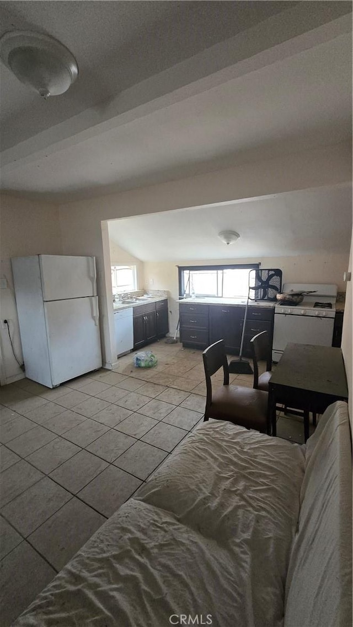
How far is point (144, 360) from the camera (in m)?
3.846
